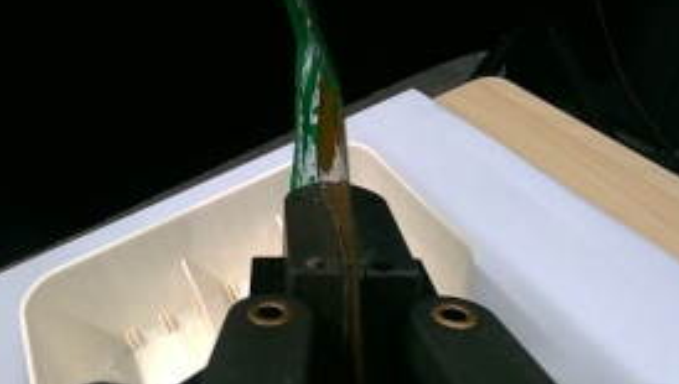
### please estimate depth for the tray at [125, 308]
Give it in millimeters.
347 mm.

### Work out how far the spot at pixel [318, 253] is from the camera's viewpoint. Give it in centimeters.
8.2 cm.

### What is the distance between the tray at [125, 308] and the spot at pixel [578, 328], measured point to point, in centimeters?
29.7 cm.

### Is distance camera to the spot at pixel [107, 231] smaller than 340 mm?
No.

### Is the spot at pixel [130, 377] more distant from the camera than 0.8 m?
No.

